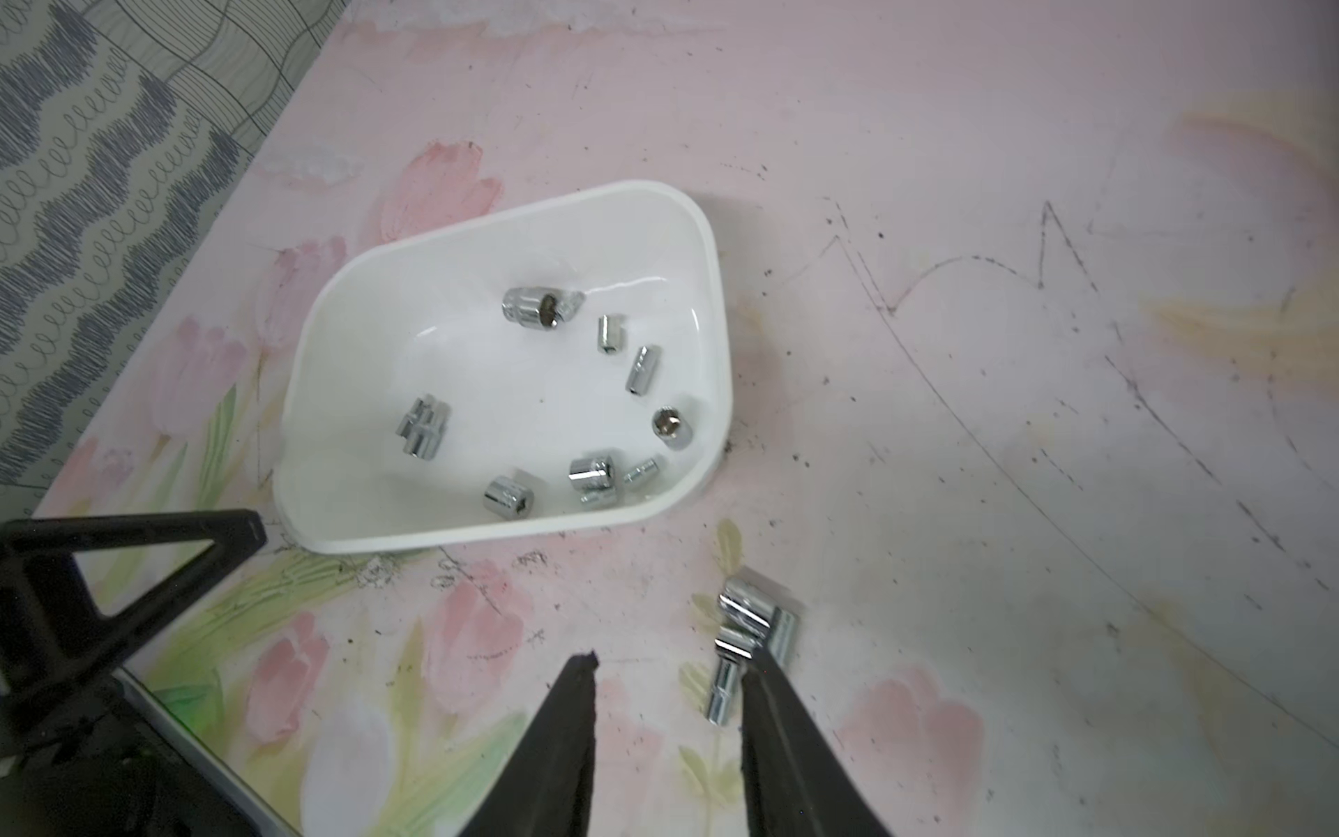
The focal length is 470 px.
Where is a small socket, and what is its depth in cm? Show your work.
Position in the image: (648, 356)
Edge pixels: (635, 394), (650, 345)
Size in the image = √((650 - 635)² + (394 - 345)²) = 51 px
Physical size ≈ 3.0 cm
Depth = focal length · physical size / size in the image = 470 · 3.0 / 51 = 27.6 cm
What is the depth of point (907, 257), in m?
0.265
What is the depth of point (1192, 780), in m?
0.176
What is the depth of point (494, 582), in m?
0.269
